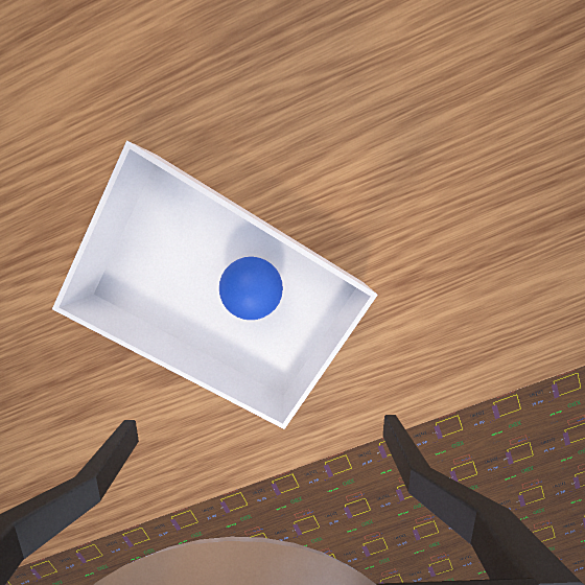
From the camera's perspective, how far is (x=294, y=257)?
22.1 cm

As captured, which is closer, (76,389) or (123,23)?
(123,23)

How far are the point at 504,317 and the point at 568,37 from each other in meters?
0.188

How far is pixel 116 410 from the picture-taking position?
0.831ft

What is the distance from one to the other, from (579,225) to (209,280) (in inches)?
10.80

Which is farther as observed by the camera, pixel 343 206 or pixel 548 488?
pixel 548 488

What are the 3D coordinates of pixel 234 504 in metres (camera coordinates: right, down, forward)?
(-0.226, 0.823, 1.178)

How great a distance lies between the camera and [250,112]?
0.201m

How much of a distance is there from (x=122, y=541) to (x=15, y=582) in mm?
519

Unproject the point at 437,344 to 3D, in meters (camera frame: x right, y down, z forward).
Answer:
(0.116, 0.041, 0.242)

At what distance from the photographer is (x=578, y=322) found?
23.9cm

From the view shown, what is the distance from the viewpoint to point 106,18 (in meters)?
0.188

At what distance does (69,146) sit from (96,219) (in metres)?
0.070

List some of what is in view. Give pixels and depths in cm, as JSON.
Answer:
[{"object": "ball", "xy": [251, 288], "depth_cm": 18.3}, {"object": "tray", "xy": [172, 290], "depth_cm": 22.6}]

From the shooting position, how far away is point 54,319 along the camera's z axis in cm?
23.4

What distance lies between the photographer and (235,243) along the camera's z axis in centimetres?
21.9

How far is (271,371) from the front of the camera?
0.798 ft
